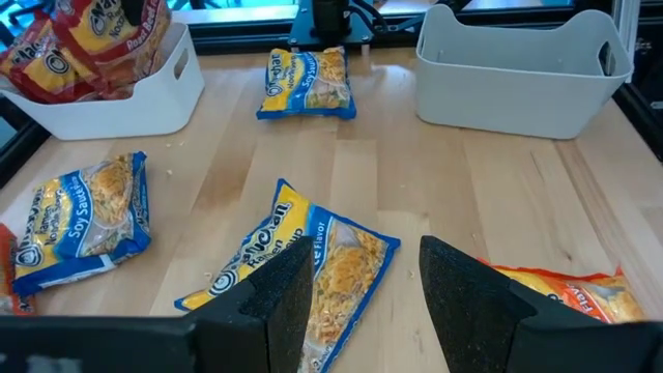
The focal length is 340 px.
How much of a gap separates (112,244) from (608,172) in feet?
1.562

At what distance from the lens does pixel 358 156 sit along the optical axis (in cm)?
37.2

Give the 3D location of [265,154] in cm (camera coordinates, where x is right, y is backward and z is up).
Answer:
(-7.9, -38.6, 4.0)

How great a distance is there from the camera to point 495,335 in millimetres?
64

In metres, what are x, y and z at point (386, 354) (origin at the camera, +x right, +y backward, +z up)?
(0.038, -0.242, -0.119)

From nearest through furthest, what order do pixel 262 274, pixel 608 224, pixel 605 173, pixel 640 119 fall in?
pixel 262 274 → pixel 608 224 → pixel 605 173 → pixel 640 119

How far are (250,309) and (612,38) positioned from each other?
0.457 meters

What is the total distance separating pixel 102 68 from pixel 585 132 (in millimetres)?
541

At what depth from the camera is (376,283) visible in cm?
26.2

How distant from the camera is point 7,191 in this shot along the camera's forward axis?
381 mm

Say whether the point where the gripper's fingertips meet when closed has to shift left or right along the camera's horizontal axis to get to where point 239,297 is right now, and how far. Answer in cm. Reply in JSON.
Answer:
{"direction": "left", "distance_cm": 2.9}

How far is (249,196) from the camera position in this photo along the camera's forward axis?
0.348 meters

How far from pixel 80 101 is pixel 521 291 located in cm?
47.5

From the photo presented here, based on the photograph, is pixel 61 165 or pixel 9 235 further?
pixel 61 165

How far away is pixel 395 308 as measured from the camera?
26.3 centimetres

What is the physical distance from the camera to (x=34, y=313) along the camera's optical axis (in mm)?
282

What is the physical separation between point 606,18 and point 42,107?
2.069ft

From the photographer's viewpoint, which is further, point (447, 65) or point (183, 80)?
point (183, 80)

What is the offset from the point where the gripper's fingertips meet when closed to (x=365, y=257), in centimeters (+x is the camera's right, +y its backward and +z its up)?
(1.4, -15.6, -3.4)

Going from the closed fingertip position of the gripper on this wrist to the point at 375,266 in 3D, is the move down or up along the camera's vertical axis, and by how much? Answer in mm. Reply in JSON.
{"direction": "down", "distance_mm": 42}

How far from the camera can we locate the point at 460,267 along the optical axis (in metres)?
0.081

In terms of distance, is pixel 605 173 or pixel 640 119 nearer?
pixel 605 173

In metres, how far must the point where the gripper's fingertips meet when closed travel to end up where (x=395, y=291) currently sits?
0.178

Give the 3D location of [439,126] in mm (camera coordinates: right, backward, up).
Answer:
(123, -393, 74)

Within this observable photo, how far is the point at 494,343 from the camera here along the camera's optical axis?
0.064m

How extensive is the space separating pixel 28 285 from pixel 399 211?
32.9 cm

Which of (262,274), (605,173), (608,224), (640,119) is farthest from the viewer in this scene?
(640,119)
